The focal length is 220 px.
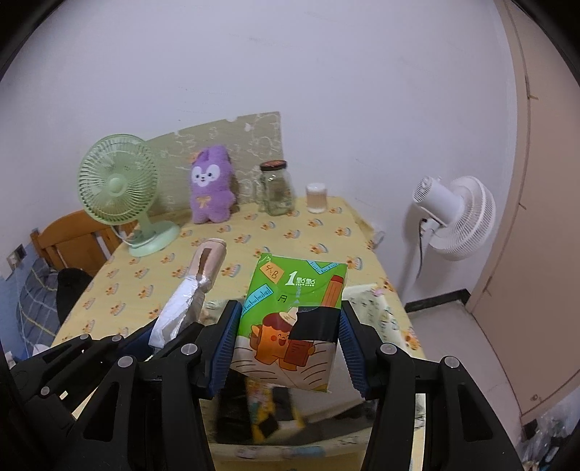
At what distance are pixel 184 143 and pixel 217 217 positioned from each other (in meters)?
0.269

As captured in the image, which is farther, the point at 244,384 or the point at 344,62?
the point at 344,62

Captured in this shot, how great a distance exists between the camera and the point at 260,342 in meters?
0.102

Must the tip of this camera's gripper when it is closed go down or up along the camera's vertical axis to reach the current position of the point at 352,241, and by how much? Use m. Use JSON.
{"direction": "up", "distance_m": 0.054}

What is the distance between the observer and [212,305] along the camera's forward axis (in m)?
0.218

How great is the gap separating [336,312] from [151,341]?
0.109 m

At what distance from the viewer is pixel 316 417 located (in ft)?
0.513

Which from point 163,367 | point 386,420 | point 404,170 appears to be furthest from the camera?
point 404,170

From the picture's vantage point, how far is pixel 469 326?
92.8cm

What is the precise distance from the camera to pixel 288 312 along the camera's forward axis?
0.109m

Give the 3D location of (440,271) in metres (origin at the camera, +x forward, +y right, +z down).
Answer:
(0.942, 0.777, 0.112)

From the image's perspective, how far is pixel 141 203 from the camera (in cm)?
43.4

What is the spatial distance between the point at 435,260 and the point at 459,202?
0.464 meters

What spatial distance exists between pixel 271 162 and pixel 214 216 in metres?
0.215

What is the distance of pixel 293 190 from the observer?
0.689m

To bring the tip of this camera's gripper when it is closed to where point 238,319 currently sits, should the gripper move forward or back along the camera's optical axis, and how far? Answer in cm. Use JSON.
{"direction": "back", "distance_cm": 2.0}

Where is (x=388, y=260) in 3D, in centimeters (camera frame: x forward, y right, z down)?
(86.6, 41.7, 4.6)

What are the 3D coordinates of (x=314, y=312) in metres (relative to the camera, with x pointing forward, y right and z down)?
(0.105, 0.013, 0.031)

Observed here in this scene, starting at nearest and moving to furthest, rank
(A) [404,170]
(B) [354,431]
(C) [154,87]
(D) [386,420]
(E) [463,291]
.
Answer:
(D) [386,420]
(B) [354,431]
(C) [154,87]
(A) [404,170]
(E) [463,291]

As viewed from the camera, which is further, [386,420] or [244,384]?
[244,384]

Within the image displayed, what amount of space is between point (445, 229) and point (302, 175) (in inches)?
19.08

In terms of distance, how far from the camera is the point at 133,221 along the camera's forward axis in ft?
2.181

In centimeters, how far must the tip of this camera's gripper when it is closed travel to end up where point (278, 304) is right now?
2.0

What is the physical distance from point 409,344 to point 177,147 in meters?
0.755

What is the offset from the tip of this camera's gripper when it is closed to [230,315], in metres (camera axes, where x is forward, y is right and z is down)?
(-0.027, -0.029, -0.005)

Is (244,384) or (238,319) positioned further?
(244,384)

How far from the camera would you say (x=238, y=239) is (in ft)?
1.701
